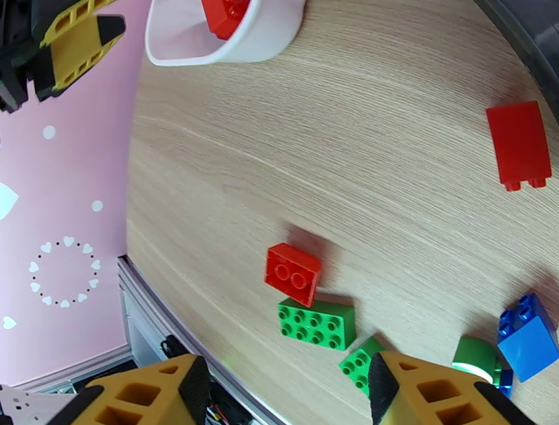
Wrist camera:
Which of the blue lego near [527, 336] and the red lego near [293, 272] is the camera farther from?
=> The red lego is further.
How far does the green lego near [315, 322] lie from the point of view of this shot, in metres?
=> Approximately 0.228 m.
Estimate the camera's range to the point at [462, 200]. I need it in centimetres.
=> Maybe 16.3 cm.
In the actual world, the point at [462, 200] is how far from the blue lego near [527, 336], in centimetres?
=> Straight line: 9.4 cm.
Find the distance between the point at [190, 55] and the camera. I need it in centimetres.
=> Roughly 27.2 cm.
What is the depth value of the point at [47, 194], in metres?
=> 0.408 m.
